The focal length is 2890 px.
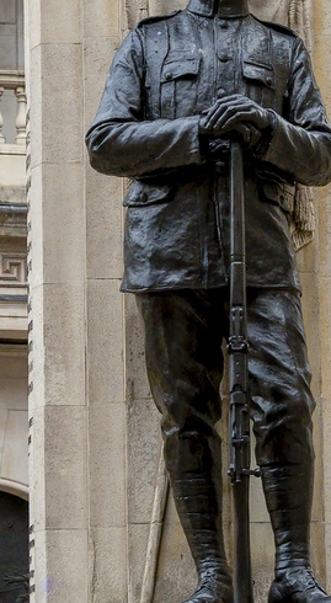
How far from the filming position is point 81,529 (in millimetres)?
11269

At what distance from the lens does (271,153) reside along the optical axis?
10.5 meters

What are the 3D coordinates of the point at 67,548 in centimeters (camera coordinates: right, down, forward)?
(-38, 95, 1127)

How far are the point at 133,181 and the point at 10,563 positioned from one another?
23458 mm

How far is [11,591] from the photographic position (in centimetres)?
3378

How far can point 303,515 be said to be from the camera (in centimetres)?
1069

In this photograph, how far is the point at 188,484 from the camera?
423 inches

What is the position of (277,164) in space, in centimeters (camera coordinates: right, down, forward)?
(41, -50, 1053)

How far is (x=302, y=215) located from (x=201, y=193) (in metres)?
0.64

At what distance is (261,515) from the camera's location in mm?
11107

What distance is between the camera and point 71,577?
1126cm

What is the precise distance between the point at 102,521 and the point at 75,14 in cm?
205

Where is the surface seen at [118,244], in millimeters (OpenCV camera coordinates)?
(-184, -226, 11411)

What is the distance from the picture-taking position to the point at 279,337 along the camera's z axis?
10.6 meters

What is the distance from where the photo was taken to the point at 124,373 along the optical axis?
1128 cm

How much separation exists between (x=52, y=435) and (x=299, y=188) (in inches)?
53.7

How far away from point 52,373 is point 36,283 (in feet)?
1.47

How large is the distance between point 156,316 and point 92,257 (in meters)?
0.78
